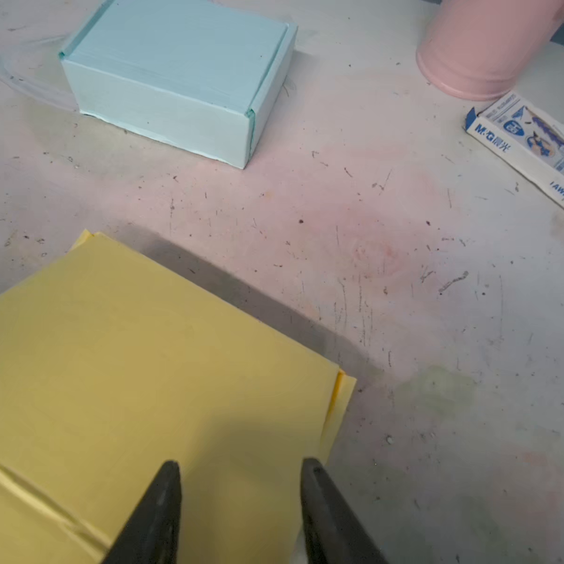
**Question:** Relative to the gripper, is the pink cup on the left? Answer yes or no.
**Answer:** No.

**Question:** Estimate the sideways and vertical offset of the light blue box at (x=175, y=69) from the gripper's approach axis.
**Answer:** 4.2cm to the left, then 12.1cm up.

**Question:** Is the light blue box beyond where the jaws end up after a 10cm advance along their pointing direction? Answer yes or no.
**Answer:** Yes.

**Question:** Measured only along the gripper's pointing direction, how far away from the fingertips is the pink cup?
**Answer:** 24.6cm.

